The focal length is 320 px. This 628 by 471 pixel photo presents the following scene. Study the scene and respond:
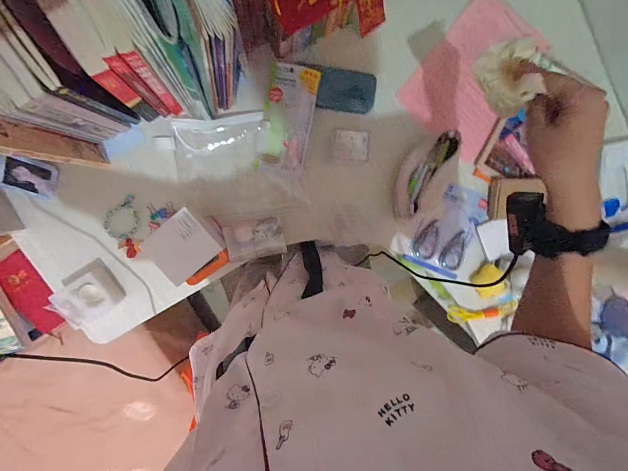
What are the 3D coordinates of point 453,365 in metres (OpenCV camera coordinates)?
(0.098, 0.091, 0.221)

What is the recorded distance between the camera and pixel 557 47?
2.279 ft

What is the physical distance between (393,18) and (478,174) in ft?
1.130

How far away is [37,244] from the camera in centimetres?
61.5

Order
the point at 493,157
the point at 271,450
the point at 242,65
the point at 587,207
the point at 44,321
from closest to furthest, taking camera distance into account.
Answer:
1. the point at 271,450
2. the point at 587,207
3. the point at 242,65
4. the point at 493,157
5. the point at 44,321

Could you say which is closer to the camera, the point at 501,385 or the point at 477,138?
the point at 501,385

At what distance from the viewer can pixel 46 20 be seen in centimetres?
39.1

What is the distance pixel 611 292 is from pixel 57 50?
3.631ft

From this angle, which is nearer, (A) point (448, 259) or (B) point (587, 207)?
(B) point (587, 207)

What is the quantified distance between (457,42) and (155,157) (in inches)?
24.61

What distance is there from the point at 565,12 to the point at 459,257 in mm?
548

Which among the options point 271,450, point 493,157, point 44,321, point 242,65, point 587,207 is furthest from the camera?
point 44,321

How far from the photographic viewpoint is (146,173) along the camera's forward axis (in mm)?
600

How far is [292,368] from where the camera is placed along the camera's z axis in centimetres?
26.6

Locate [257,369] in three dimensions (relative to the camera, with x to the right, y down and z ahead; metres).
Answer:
(-0.050, 0.119, 0.282)

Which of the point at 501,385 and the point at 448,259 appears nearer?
the point at 501,385

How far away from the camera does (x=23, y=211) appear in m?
0.606

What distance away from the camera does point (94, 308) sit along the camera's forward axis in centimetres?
60.0

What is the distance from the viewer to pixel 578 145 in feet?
0.969

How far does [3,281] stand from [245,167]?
75.0cm

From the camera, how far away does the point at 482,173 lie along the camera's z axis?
0.655 meters

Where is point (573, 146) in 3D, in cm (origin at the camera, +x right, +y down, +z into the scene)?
(24.3, -8.3, 29.7)

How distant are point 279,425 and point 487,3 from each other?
2.574 ft
